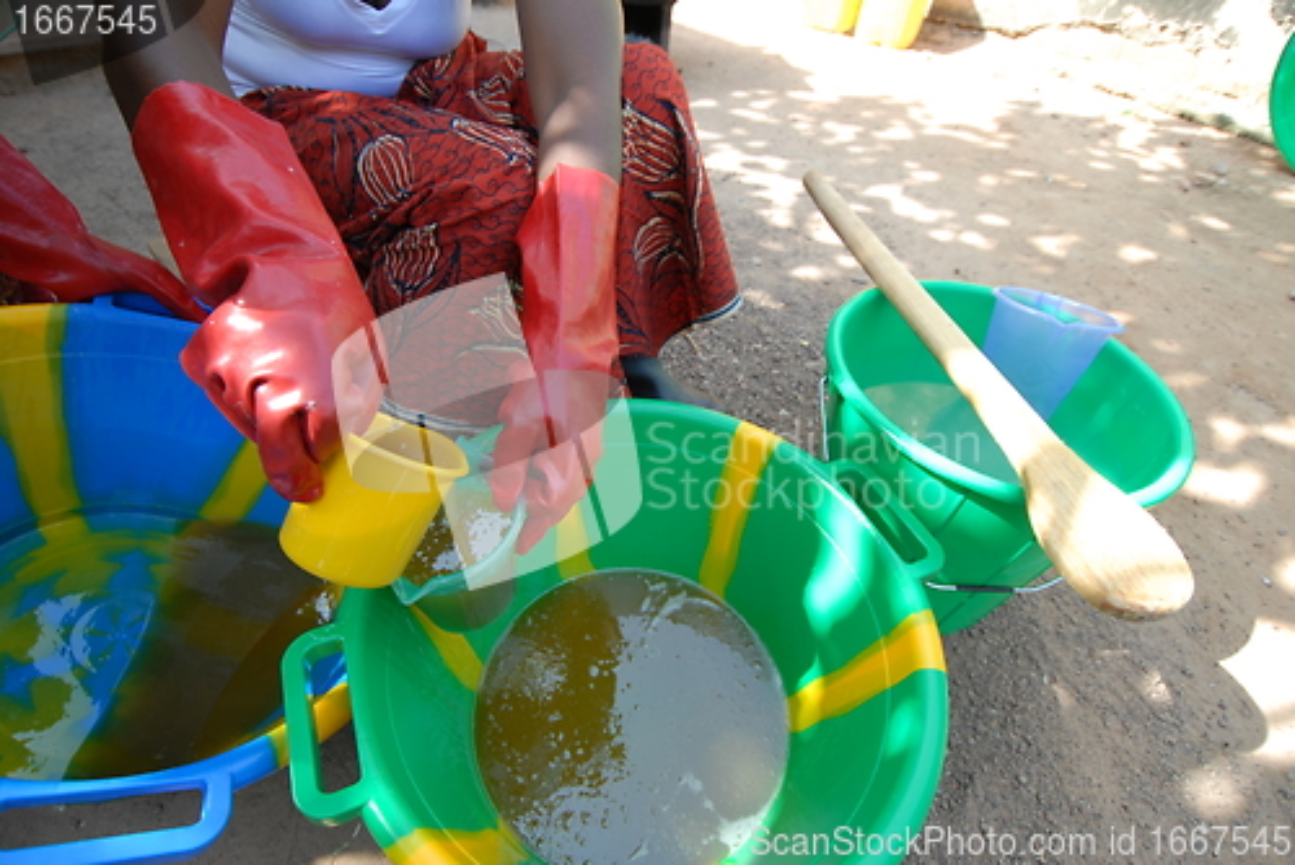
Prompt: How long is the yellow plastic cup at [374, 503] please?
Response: 11.8 cm

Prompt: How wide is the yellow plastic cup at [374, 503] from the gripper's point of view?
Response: 7.6 cm

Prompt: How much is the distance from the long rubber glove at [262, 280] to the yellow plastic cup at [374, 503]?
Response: 15.6 cm

